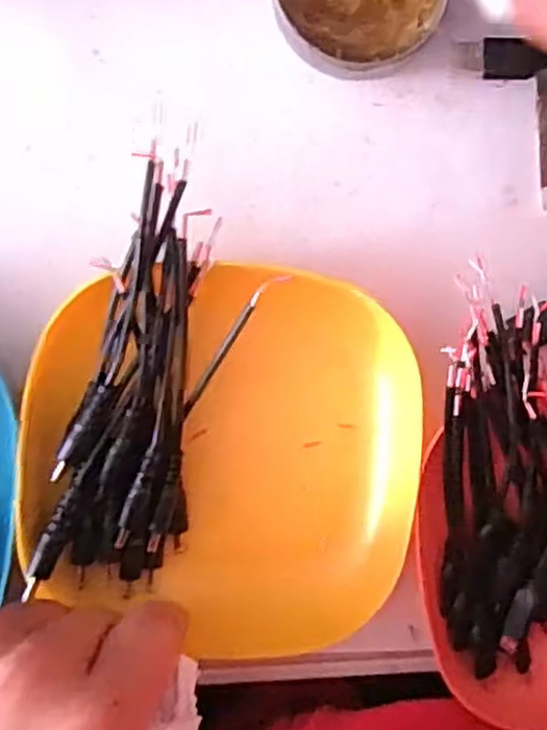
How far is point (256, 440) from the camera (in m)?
0.277
